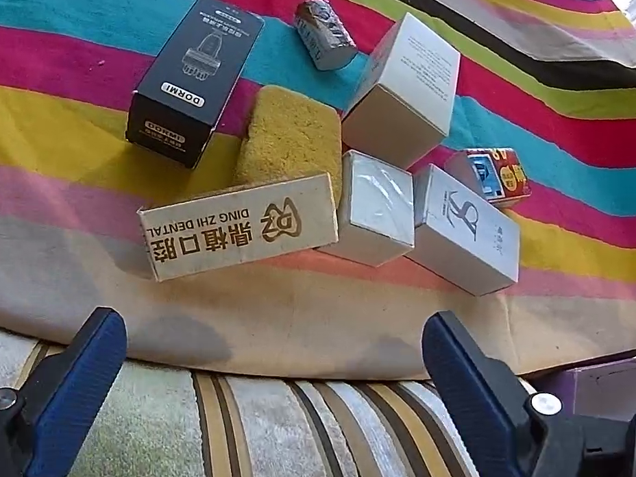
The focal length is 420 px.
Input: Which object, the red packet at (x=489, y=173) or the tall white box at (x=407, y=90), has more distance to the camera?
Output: the red packet
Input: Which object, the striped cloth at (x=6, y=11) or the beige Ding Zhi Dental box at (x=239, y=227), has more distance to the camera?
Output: the striped cloth
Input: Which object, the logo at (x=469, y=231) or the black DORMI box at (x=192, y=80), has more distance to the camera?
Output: the logo
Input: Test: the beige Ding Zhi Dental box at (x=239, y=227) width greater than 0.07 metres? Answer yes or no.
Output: no
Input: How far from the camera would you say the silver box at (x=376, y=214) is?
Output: roughly 0.195 metres
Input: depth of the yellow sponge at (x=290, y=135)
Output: roughly 0.199 metres
